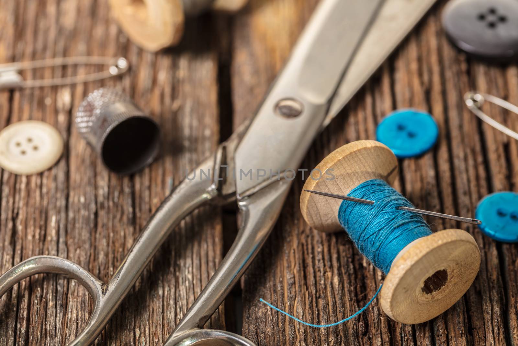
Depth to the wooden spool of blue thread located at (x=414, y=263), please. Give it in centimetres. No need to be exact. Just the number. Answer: 14
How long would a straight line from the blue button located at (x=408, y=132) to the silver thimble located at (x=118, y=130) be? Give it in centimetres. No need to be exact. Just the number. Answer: 7
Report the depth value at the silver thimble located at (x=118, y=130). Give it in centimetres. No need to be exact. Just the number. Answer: 18
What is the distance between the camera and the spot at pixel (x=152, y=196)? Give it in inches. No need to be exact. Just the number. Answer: 7
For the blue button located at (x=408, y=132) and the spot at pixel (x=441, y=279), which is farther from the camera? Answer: blue button located at (x=408, y=132)
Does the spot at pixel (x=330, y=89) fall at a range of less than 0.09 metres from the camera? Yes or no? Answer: no
